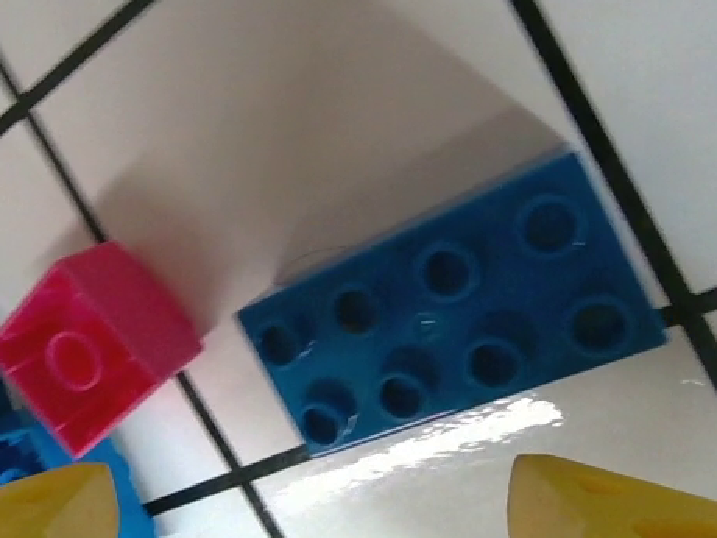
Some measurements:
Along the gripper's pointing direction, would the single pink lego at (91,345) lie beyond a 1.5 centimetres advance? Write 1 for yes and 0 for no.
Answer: 1
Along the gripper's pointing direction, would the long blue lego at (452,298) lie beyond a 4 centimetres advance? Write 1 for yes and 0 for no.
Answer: 0
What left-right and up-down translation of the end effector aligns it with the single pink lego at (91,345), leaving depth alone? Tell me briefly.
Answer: About 4.3 centimetres to the left and 0.4 centimetres up.
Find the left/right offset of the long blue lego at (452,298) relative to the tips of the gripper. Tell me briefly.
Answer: From here, 2.3 centimetres to the right.
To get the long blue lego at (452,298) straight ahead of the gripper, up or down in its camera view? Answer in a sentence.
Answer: That's a move up.
